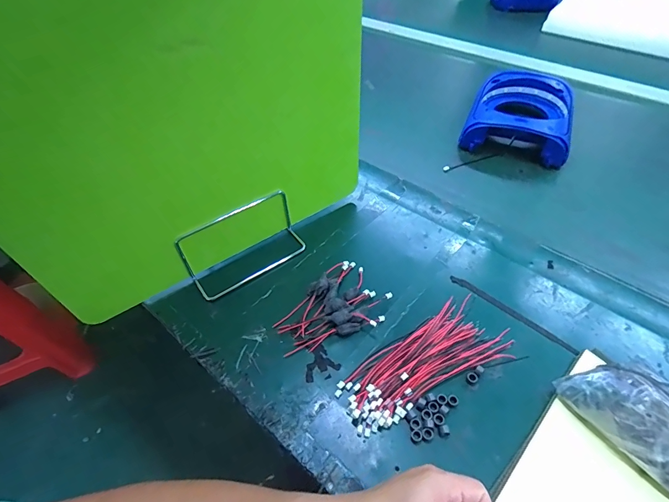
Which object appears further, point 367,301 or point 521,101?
point 521,101

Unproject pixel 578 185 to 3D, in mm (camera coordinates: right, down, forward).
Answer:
(389, -105, 586)

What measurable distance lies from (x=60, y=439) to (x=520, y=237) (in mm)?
1237

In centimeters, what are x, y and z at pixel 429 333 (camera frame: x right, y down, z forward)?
(10.6, 9.2, 41.2)

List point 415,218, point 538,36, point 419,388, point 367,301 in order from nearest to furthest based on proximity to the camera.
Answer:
point 419,388
point 367,301
point 415,218
point 538,36

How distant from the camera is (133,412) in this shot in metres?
1.044

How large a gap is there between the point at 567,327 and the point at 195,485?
41.3 cm

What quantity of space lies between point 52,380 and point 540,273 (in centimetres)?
124.1

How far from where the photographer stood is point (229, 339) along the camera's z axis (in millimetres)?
415

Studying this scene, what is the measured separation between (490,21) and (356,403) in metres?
1.114

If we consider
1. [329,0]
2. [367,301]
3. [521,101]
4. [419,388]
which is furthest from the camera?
[521,101]

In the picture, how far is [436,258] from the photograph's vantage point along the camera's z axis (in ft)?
1.595

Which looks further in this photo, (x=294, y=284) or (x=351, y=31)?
(x=294, y=284)

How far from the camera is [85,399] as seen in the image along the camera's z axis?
3.413 ft

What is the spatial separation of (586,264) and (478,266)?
0.140 metres

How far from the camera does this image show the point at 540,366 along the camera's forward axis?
39.0cm

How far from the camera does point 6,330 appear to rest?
2.864 ft

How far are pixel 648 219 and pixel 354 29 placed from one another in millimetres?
508

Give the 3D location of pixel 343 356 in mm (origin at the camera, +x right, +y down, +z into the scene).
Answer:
(10, 116, 402)

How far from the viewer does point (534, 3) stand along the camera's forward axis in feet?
3.051

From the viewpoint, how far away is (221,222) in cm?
43.8

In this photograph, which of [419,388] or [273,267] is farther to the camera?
[273,267]

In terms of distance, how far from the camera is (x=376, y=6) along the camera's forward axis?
3.692ft
